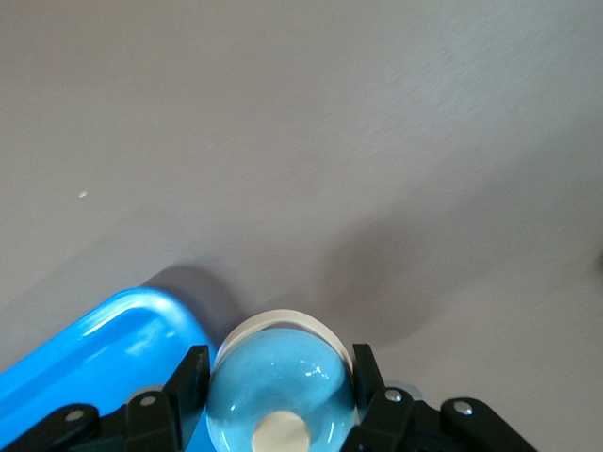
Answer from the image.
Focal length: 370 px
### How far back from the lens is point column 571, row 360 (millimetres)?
216

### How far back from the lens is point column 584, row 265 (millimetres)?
209

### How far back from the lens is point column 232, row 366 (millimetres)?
135

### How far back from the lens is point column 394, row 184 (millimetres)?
219

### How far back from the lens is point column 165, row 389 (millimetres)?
120

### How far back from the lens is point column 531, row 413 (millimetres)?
222

